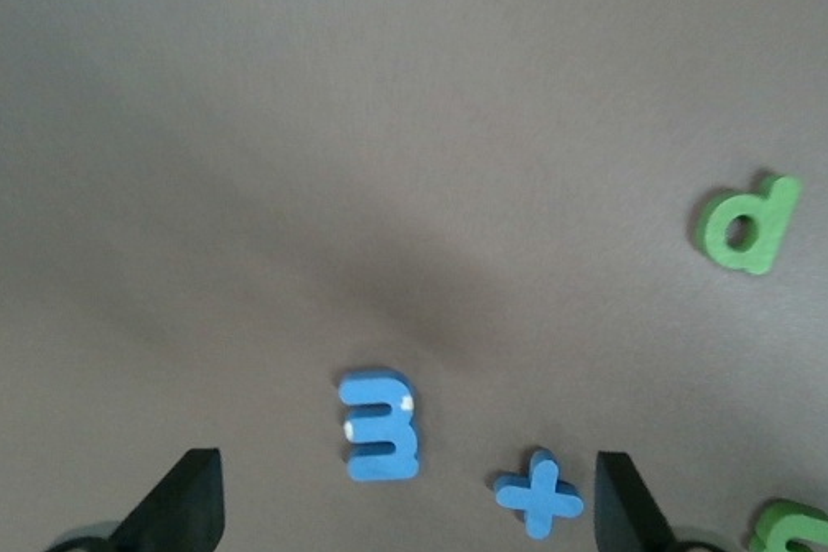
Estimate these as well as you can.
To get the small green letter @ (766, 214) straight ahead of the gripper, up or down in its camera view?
up
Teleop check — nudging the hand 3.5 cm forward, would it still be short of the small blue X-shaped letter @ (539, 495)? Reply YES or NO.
YES
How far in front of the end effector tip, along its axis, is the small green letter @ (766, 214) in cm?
4.2 cm
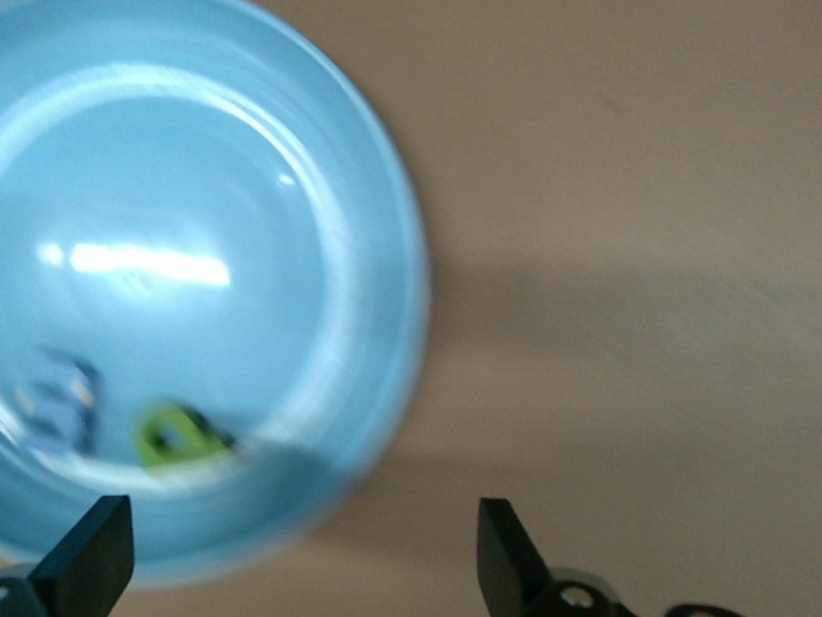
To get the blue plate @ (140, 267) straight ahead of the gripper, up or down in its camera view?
up
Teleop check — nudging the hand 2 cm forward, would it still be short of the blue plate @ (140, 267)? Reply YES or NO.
YES
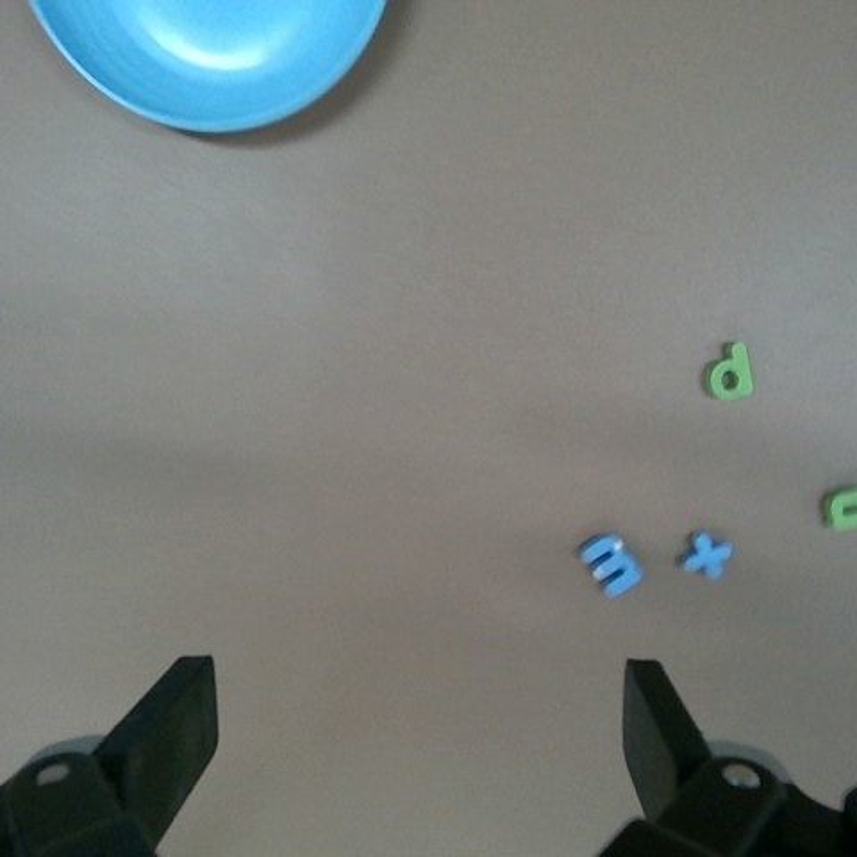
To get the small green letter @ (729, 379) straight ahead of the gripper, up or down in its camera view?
up
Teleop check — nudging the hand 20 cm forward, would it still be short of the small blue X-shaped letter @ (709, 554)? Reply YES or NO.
YES
